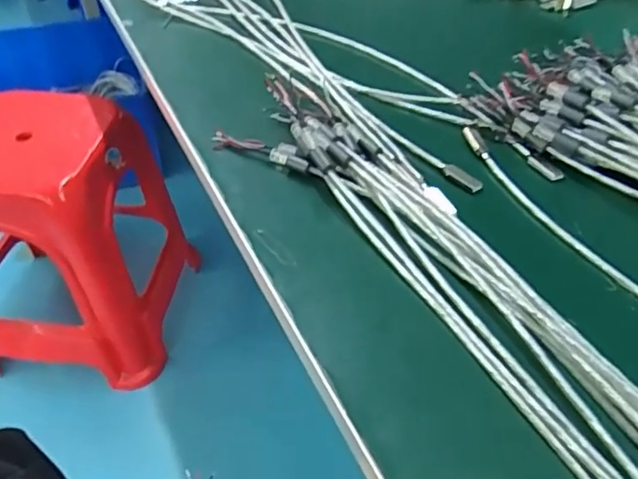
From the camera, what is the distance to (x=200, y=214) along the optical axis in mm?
1411

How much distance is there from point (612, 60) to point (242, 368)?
1.163 meters

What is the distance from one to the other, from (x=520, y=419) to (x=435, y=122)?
0.908ft

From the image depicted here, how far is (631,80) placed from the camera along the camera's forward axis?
456 mm

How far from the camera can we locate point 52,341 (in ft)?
3.604

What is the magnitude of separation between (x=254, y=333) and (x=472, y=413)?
1165mm

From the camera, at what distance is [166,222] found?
143.2 cm

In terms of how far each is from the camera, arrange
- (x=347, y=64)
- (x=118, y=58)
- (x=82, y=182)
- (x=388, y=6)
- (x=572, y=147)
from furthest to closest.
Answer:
1. (x=118, y=58)
2. (x=82, y=182)
3. (x=388, y=6)
4. (x=347, y=64)
5. (x=572, y=147)

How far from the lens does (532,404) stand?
0.299 meters

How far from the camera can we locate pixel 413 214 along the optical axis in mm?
386

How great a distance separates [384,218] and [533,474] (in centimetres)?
18.4

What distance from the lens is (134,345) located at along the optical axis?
3.772ft

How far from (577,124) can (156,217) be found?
1163 millimetres

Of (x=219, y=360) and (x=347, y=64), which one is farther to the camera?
(x=219, y=360)

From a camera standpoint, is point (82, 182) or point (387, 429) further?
point (82, 182)

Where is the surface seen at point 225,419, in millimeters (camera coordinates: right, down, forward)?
(-231, 443, 1417)

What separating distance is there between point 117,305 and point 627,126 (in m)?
0.939

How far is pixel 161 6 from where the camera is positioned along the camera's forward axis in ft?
2.102

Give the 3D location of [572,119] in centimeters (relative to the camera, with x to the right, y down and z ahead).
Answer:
(19.9, -9.5, 44.1)

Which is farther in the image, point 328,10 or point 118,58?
point 118,58

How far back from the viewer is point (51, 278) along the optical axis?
57.62 inches

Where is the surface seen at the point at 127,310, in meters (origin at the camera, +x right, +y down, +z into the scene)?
(-0.374, 0.138, 1.117)

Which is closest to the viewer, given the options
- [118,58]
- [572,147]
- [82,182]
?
[572,147]
